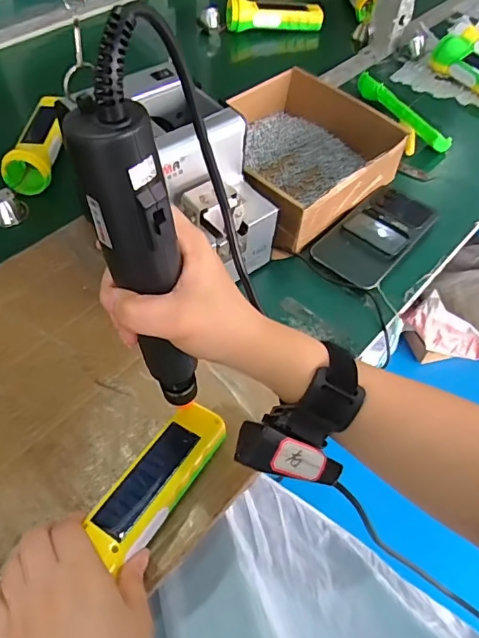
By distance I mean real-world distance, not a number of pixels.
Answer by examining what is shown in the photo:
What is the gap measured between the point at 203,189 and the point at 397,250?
0.762 feet

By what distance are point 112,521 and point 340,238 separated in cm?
37.2

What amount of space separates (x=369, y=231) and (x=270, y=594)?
14.86 inches

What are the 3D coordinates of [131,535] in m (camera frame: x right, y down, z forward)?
(-0.074, 0.147, 0.333)

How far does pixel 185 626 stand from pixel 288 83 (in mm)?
620

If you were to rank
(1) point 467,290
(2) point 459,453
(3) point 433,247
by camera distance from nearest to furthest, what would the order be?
(2) point 459,453, (3) point 433,247, (1) point 467,290

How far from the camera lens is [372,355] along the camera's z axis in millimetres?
1295

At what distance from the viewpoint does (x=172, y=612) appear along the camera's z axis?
1.287 feet

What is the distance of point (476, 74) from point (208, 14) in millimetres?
435

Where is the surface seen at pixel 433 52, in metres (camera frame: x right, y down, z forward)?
(0.302, -0.416, 0.764)

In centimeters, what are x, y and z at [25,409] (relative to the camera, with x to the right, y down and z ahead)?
(-18.2, 7.7, 41.5)

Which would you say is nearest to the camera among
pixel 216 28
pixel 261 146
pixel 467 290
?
pixel 261 146

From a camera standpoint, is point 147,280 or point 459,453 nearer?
point 147,280

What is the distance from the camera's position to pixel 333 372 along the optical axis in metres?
0.31

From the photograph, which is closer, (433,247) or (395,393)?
(395,393)

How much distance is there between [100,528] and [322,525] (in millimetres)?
214

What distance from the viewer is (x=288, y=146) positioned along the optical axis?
646 mm

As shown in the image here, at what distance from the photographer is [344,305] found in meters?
0.51

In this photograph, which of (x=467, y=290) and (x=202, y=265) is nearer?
(x=202, y=265)

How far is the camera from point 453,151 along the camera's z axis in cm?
68.0

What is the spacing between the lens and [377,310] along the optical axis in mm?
498

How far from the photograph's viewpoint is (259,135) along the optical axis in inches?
25.24

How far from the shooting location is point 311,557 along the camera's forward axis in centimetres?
43.3
